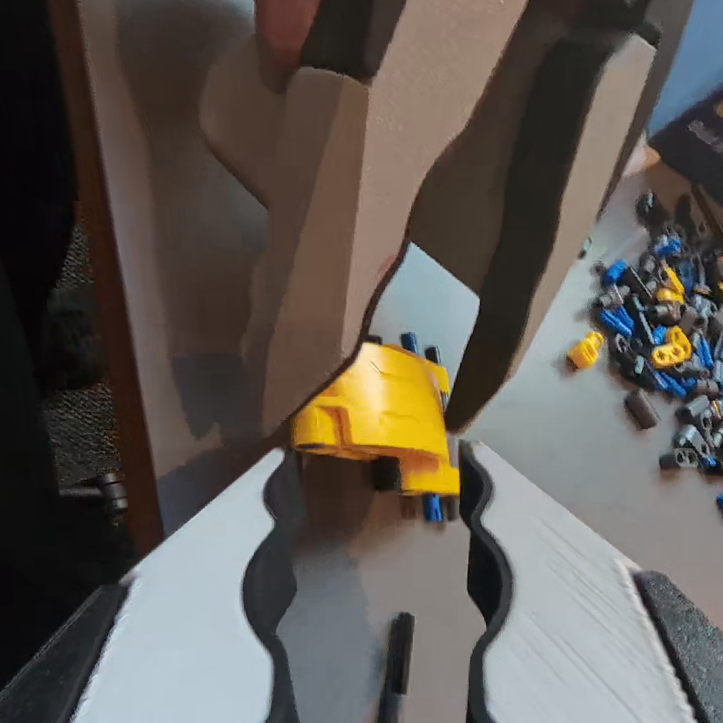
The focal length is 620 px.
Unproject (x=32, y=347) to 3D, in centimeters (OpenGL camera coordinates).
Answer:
(-34.6, 0.0, -70.2)

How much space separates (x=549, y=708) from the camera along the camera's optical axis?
2.55 inches

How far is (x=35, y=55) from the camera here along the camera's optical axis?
376mm

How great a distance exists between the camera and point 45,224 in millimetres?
507

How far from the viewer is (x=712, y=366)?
0.930ft

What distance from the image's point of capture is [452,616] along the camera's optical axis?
17.6cm

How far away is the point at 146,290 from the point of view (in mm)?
168

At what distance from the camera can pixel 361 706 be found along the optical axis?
6.00 inches

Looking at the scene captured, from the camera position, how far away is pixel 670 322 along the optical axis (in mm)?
271

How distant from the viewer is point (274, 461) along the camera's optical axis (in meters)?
0.123
